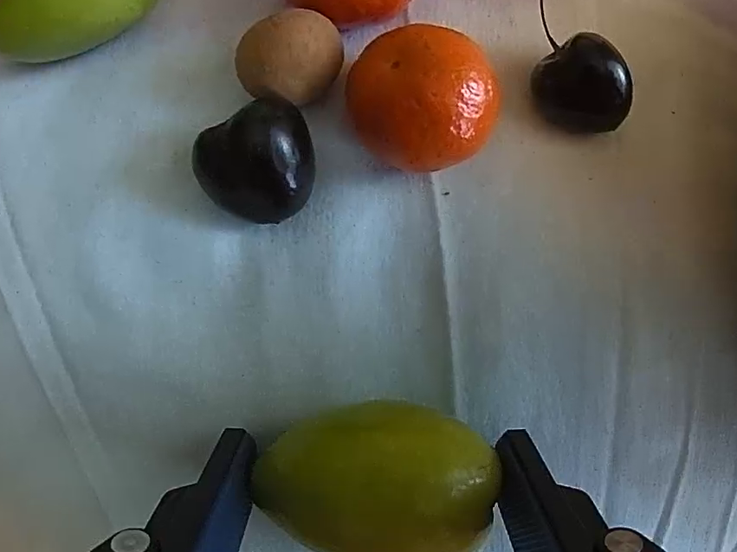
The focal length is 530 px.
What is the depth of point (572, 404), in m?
0.129
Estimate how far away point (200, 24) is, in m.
0.129
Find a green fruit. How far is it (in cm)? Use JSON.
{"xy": [380, 486], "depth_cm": 9.7}
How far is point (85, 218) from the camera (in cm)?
12.4
